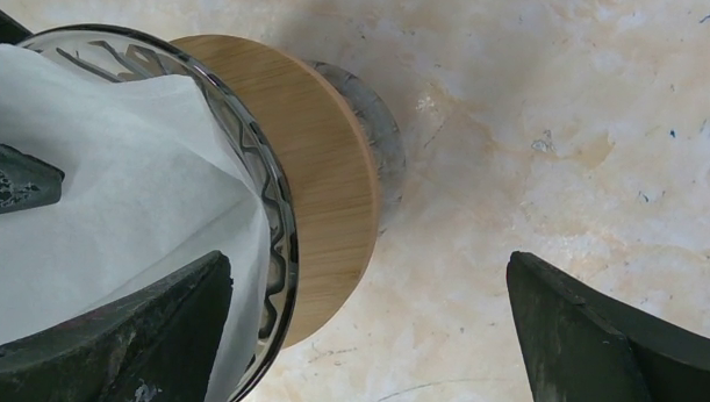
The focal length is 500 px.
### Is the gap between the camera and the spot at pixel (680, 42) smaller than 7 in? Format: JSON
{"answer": false}

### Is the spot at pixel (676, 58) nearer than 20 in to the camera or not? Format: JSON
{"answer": true}

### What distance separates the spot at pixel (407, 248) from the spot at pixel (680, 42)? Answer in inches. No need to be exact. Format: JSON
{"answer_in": 7}

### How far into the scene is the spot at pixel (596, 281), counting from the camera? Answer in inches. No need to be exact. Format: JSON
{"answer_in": 10}

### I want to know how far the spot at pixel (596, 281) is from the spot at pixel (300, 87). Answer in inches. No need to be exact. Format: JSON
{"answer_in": 7}

